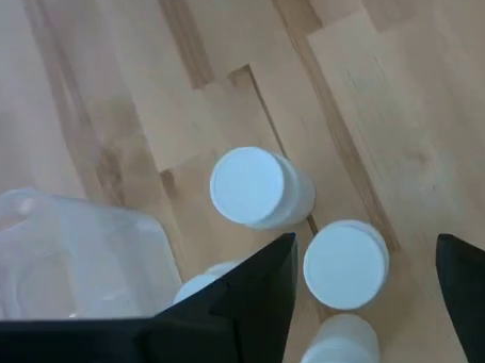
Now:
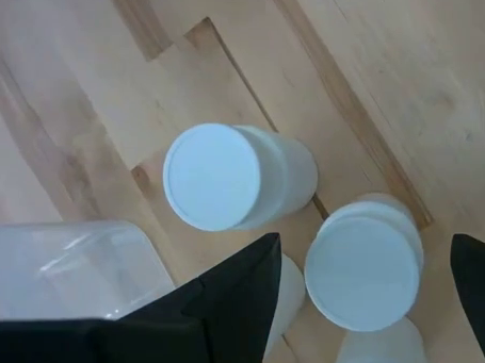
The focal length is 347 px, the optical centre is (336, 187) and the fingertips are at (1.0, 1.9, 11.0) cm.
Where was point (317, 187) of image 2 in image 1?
[312, 208]
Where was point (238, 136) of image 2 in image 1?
[272, 159]
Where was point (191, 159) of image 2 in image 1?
[235, 169]
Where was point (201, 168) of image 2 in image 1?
[241, 177]
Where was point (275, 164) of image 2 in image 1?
[292, 183]
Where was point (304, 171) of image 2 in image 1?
[307, 193]
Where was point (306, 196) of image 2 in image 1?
[305, 213]
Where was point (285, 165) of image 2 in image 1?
[297, 185]
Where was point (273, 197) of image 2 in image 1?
[286, 206]
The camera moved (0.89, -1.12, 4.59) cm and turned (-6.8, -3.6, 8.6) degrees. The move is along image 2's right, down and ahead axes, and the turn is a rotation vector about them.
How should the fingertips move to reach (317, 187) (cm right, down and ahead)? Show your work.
In image 1: (312, 208)
Lens distortion: small
Corrected for the turn = (312, 208) rotated by (6.8, 3.6, -8.6) degrees = (334, 169)
Disparity in y = 169 − 187 = -18 px
Pixels from centre = 169 − 187 = -18 px
Depth = (focal length × move down − pixels from centre × move ahead) / disparity = (347 × (-1.12) − (-18) × 4.59) / (-18) = (-388.64 − (-82.62)) / (-18) = -306.02 / (-18) = 17.0 cm
Right of the camera = (x − centre x) × depth / focal length = (317 − 336) × 17.0 / 347 = -0.9 cm
Down from the camera = (y − centre y) × depth / focal length = (187 − 187) × 17.0 / 347 = 0.0 cm
Offset = (right, down, depth) − fingertips = (-0.9, 0.0, 17.0) − (1.0, 1.9, 11.0) = (-1.9, -1.9, 6.0) cm
Between the fingers? no
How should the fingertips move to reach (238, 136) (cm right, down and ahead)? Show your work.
In image 1: (272, 159)
Lens distortion: small
Corrected for the turn = (272, 159) rotated by (6.8, 3.6, -8.6) degrees = (287, 126)
Disparity in x = 287 − 238 = 49 px
Pixels from centre = 287 − 336 = -49 px
Depth = (focal length × move right − pixels from centre × move ahead) / disparity = (347 × 0.89 − (-49) × 4.59) / 49 = (308.83 − (-224.91)) / 49 = 533.74 / 49 = 10.9 cm
Right of the camera = (x − centre x) × depth / focal length = (238 − 336) × 10.9 / 347 = -3.1 cm
Down from the camera = (y − centre y) × depth / focal length = (136 − 187) × 10.9 / 347 = -1.6 cm
Offset = (right, down, depth) − fingertips = (-3.1, -1.6, 10.9) − (1.0, 1.9, 11.0) = (-4.1, -3.5, -0.1) cm
Between the fingers? no
